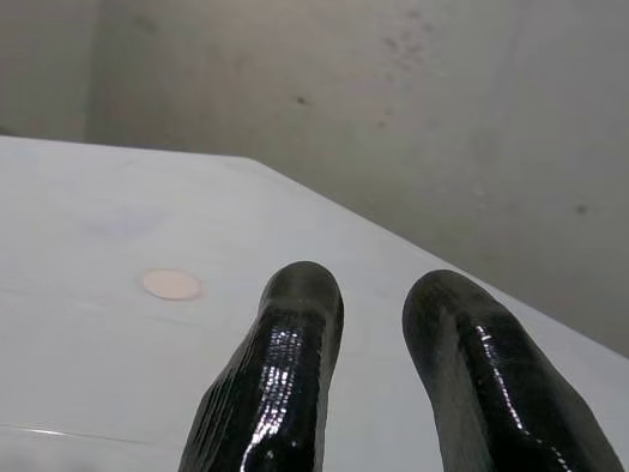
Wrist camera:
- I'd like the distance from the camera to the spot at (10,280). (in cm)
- 34.9 centimetres.
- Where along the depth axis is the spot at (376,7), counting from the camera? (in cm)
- 88.0 centimetres.
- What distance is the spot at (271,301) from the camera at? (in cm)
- 8.0 centimetres.
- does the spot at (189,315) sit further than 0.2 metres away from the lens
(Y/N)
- Y.
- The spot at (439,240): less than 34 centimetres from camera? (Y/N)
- N.
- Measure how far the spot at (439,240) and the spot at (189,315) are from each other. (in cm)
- 56.0 centimetres.
